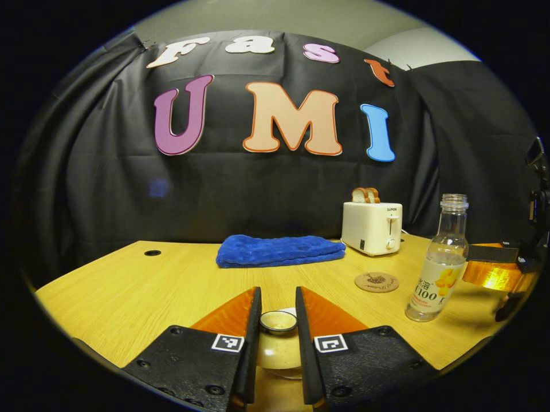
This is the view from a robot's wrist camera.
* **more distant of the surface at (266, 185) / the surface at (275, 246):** surface at (266, 185)
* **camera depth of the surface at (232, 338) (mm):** 62
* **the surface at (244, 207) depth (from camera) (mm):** 594
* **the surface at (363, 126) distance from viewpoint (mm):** 621
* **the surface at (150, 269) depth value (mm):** 325
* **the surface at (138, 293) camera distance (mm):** 217
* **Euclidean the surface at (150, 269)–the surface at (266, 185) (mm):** 441
